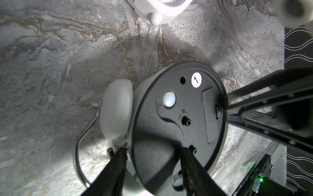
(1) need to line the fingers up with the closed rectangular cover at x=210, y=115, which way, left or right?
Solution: right
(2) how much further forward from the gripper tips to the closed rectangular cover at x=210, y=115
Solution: 30mm
